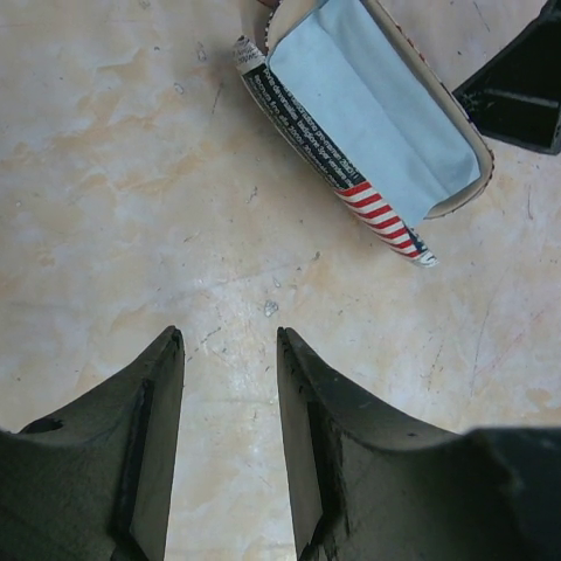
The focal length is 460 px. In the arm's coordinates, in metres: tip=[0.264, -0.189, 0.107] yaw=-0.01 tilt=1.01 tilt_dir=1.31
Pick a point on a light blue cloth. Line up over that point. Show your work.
Light blue cloth: at (337, 63)
Where the gripper would land: (166, 333)
Gap right in the image ≈ 0.086 m
Gap up in the image ≈ 0.146 m
Image right, in the arm's axes = (cos(yaw), sin(yaw)) = (cos(-0.01), sin(-0.01)) = (1.000, -0.010)
Image up, in the arm's axes = (-sin(yaw), cos(yaw)) = (0.010, 1.000)
Move = gap right · image right + gap up · image up = 0.086 · (1.000, -0.010) + 0.146 · (0.010, 1.000) = (0.087, 0.145) m
Target = tip + move = (0.264, -0.189) + (0.087, 0.145) = (0.351, -0.044) m
Length of the move = √(0.087² + 0.145²) = 0.169 m
Lined up already (within 0.02 m)? 0.169 ≥ 0.02, so no
